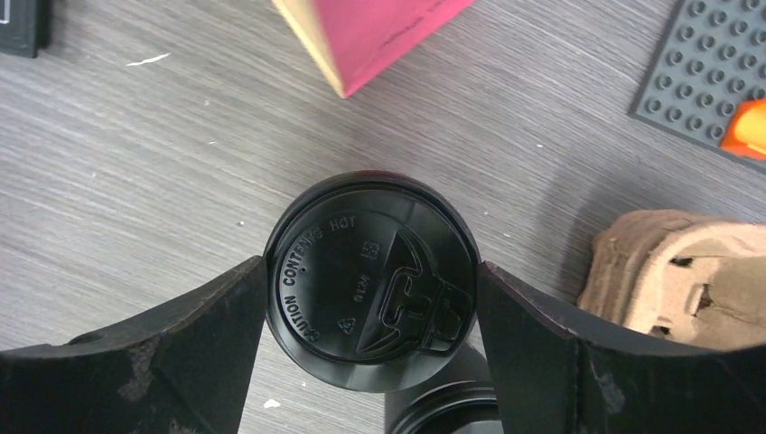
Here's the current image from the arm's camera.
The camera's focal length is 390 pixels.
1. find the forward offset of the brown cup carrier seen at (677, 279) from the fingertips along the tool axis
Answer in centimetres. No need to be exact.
4
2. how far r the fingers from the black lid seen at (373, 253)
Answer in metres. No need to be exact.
0.01
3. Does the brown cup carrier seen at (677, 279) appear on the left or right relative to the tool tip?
right
